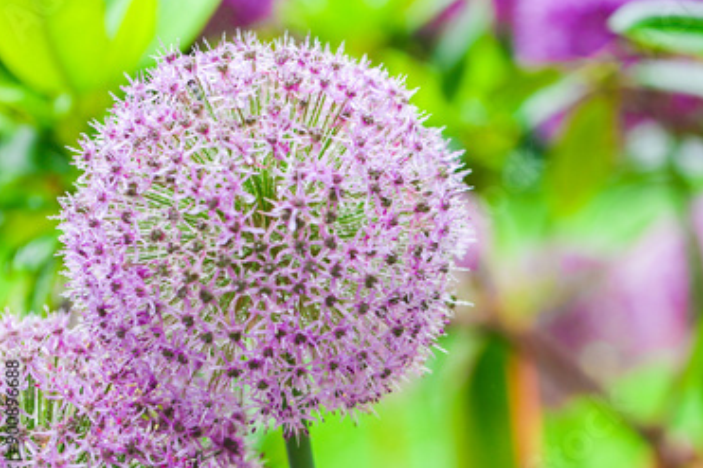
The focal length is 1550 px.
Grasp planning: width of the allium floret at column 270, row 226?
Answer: Best guess: 11.9 centimetres.
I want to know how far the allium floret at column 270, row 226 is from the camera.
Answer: Maybe 46.6 centimetres.
